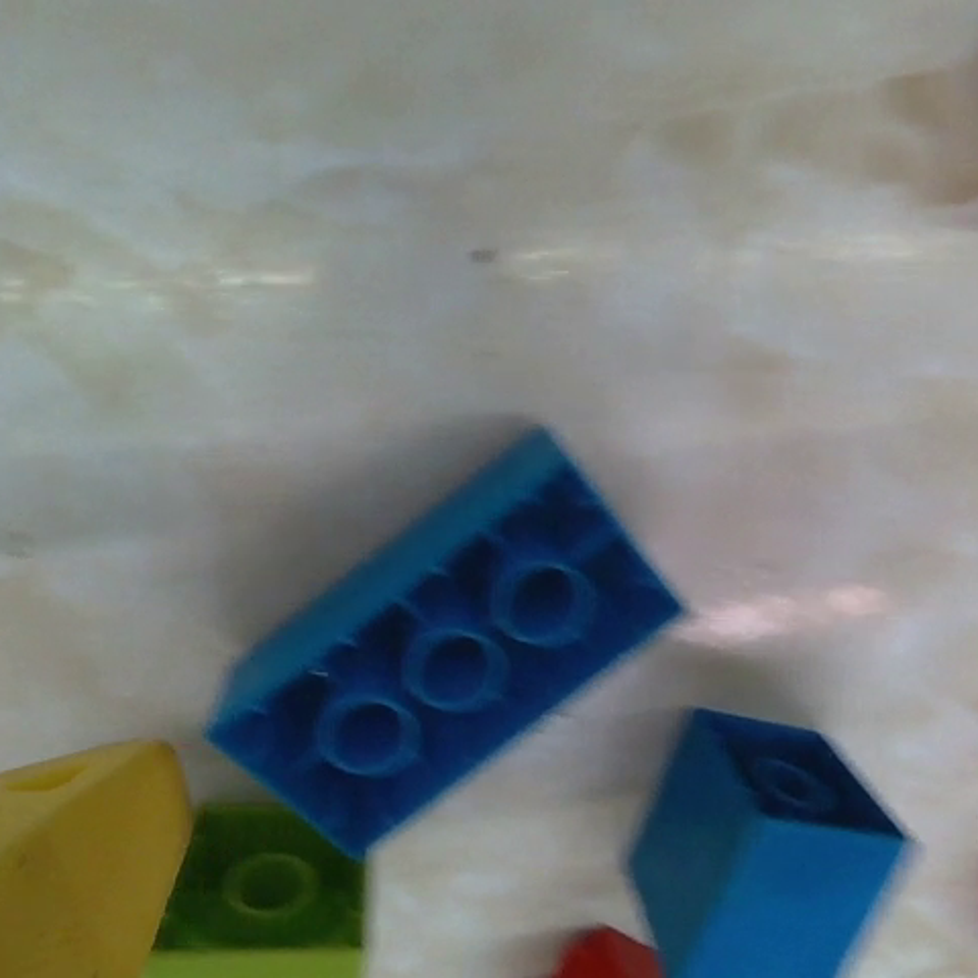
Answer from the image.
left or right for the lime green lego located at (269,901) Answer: That's left.
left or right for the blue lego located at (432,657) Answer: That's left.
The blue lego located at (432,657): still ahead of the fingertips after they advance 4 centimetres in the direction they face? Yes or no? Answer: no
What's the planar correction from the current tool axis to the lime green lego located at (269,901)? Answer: You'd move 2.0 inches to the left and 1.7 inches down.
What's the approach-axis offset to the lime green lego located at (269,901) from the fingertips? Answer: Estimated 0.7 inches.
